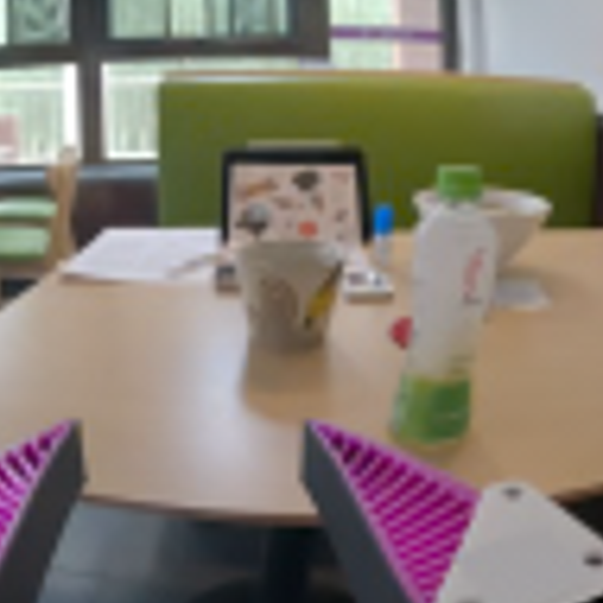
The camera sees the green padded bench at (377,142) at a depth of 1.46 metres.
The camera sees the cup at (288,288) at a depth of 0.49 metres.
The camera sees the bottle at (441,320) at a depth of 0.35 metres.
The camera sees the spot at pixel (549,218) at a depth of 1.56 metres.
The camera sees the spot at pixel (479,41) at a depth of 2.87 metres.
